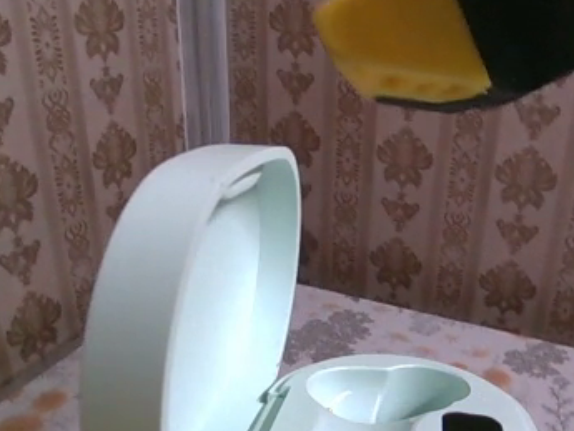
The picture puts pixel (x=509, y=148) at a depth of 0.687 m.
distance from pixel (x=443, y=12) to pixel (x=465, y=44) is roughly 0.012 m
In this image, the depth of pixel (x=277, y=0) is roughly 0.763 m.
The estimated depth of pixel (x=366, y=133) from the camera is 0.762 m.
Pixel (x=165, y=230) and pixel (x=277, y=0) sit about 0.741 m from each other.
